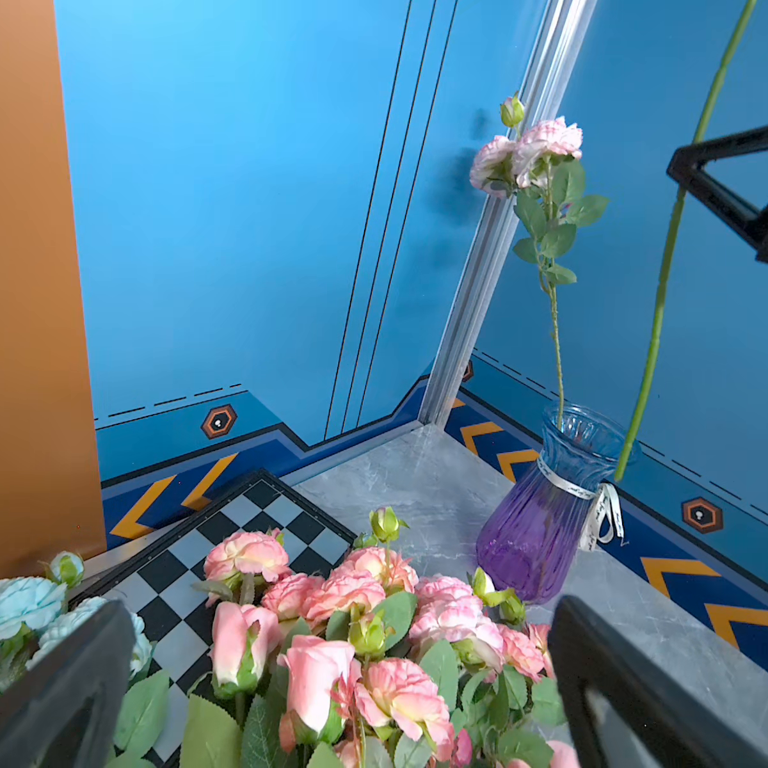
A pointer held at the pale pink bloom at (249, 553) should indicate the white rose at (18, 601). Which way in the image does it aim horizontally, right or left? left
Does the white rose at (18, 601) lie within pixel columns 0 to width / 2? yes
